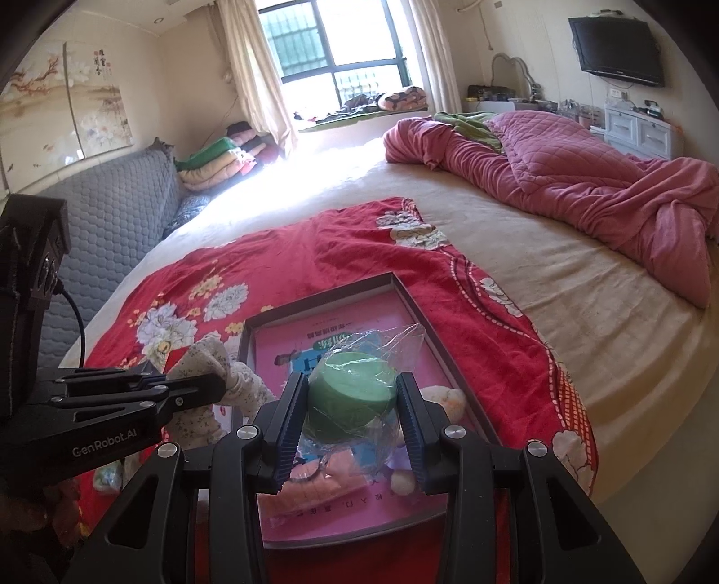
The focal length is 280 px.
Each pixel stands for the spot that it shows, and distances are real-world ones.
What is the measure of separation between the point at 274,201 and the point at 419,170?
55.8cm

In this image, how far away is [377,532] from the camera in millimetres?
146

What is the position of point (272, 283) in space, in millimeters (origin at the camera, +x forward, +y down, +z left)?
(501, -45, 152)

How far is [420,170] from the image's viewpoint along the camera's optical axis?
0.905 m

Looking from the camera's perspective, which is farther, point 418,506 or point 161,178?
point 161,178

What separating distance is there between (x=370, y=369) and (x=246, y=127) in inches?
113.74

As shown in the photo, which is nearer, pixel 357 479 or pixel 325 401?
pixel 325 401

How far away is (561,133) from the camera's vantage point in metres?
0.530

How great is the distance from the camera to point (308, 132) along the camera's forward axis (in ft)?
7.925

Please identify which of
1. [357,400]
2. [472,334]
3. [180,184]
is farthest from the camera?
[180,184]

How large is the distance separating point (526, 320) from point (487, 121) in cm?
99.0

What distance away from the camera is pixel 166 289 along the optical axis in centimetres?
61.5

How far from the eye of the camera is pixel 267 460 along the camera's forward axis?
2.78 inches

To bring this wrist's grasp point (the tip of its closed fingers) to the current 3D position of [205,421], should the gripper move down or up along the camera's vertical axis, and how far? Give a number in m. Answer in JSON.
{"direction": "down", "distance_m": 0.036}

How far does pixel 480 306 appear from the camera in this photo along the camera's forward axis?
31.9 centimetres

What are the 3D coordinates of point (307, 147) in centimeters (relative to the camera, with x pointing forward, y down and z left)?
(248.5, -164.2, 47.8)

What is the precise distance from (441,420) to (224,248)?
0.722 meters

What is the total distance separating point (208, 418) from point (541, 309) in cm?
37.0

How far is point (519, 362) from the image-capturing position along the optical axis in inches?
9.74

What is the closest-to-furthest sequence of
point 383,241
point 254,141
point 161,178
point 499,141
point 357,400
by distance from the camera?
point 357,400 → point 383,241 → point 499,141 → point 161,178 → point 254,141

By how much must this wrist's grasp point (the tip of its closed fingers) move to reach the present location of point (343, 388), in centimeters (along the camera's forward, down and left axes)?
(-1.9, -0.3, 0.6)

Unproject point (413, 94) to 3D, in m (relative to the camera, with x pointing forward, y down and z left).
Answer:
(2.262, -2.273, -0.632)

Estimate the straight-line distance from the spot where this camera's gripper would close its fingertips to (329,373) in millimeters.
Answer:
19

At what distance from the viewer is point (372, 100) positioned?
8.397ft

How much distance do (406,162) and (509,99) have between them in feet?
7.078

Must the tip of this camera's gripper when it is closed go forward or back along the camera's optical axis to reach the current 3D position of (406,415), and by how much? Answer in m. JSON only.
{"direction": "back", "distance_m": 0.035}

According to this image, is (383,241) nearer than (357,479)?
No
